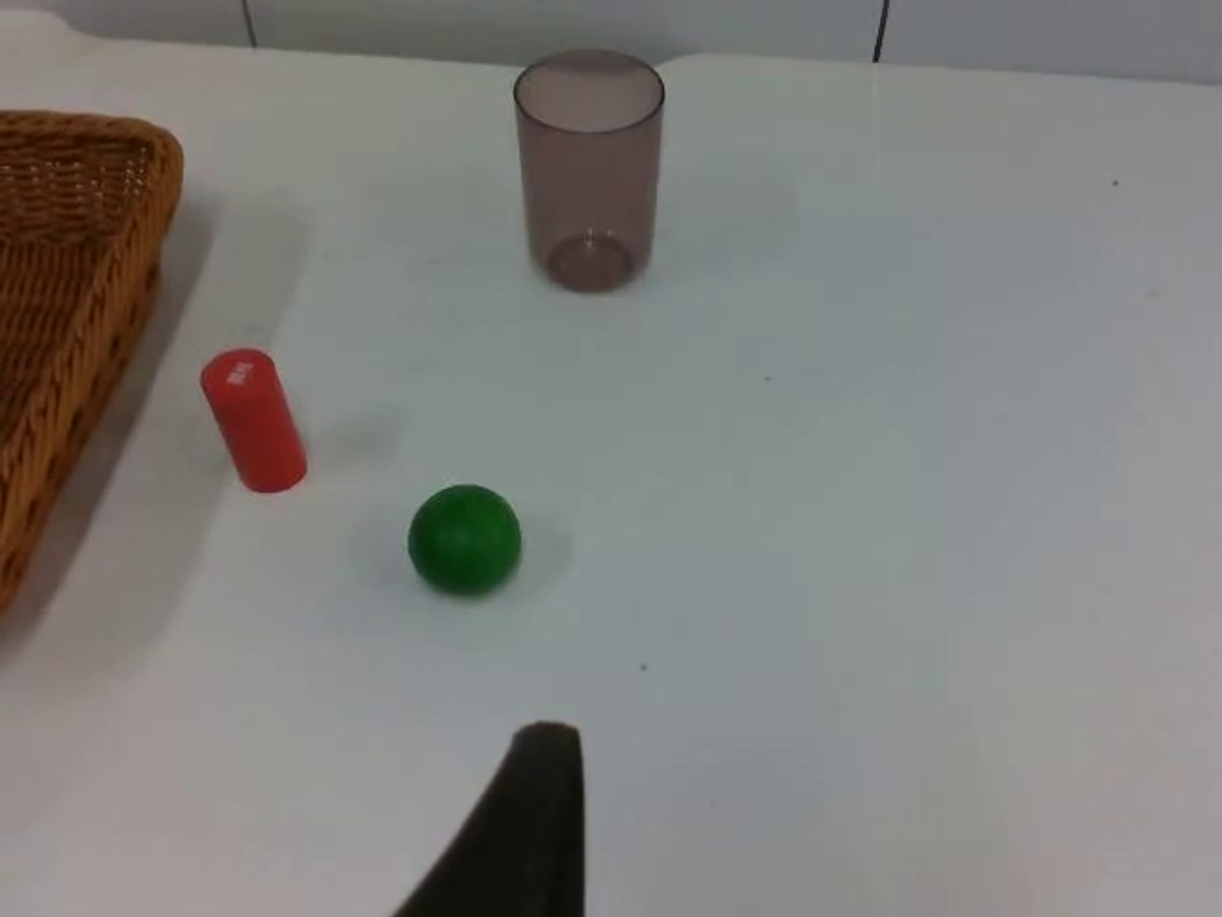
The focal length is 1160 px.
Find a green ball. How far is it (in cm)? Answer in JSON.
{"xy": [463, 541], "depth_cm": 43.5}
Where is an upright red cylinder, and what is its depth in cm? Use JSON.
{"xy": [254, 419], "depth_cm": 46.4}
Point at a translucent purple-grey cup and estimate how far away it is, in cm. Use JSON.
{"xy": [589, 170], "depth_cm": 52.1}
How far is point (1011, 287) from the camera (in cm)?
59.1
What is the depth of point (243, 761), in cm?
41.3
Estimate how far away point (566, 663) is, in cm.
43.9
